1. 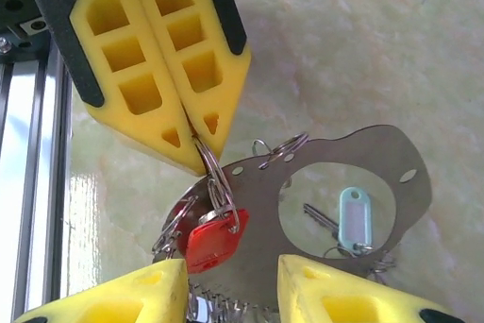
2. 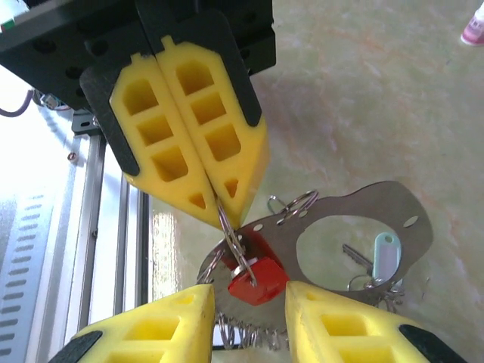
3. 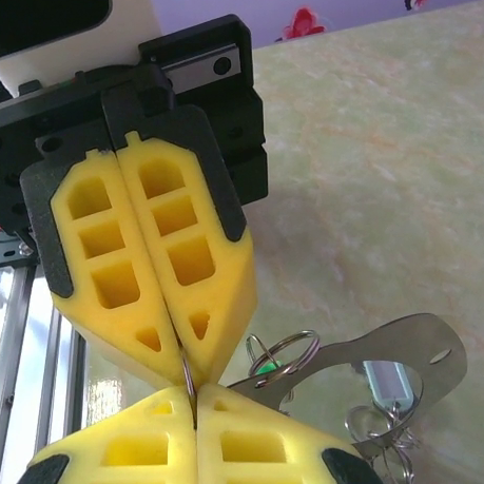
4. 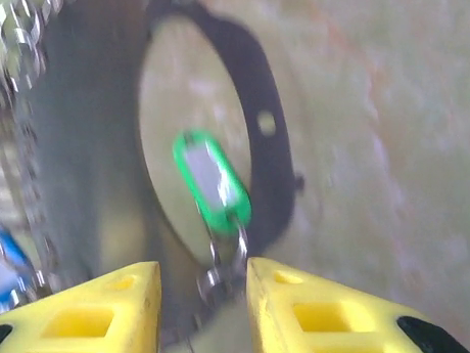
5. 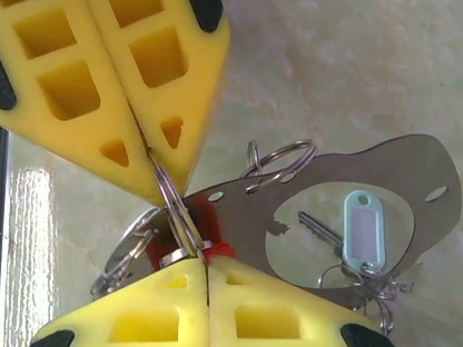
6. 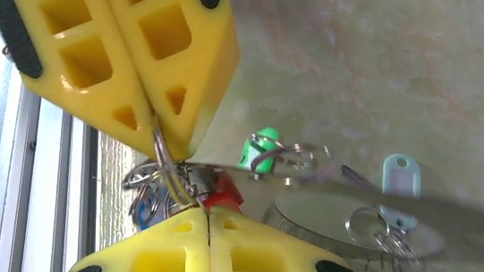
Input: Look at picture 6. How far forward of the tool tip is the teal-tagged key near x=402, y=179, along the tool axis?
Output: 11.0 centimetres in the pointing direction.
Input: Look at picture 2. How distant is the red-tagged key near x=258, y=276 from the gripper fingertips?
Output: Estimated at 1.5 centimetres.
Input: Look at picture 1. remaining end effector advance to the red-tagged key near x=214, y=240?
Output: Something like 2.5 centimetres.
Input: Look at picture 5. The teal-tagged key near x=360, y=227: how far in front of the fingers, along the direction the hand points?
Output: About 12.8 centimetres along the axis.
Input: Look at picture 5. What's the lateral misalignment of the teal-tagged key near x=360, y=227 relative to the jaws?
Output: Probably 9.1 centimetres right.
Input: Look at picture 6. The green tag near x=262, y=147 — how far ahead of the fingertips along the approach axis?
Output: Roughly 13.1 centimetres ahead of the tips.
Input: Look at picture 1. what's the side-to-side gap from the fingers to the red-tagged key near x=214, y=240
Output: Roughly 0.6 centimetres left for the red-tagged key near x=214, y=240.
